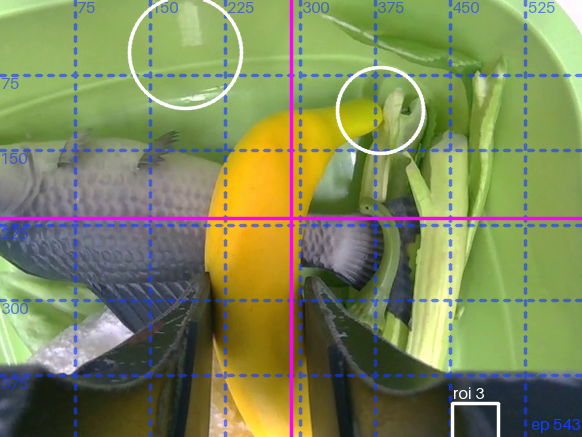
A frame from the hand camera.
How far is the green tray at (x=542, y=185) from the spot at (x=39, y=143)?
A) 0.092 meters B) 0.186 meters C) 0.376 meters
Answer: B
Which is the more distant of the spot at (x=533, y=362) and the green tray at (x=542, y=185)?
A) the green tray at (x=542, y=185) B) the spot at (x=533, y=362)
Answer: B
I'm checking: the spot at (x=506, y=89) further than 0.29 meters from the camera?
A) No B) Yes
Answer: A
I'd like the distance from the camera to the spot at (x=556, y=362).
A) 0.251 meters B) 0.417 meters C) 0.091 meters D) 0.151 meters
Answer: D
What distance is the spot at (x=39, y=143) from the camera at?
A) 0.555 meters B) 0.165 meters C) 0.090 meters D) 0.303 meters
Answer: B
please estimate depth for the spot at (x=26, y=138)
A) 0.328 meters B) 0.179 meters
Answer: B
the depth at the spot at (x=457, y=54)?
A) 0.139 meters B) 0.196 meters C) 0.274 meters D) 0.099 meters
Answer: A
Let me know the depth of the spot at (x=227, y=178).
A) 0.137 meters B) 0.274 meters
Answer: A
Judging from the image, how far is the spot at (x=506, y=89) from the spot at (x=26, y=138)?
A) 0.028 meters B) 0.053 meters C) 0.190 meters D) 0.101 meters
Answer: C
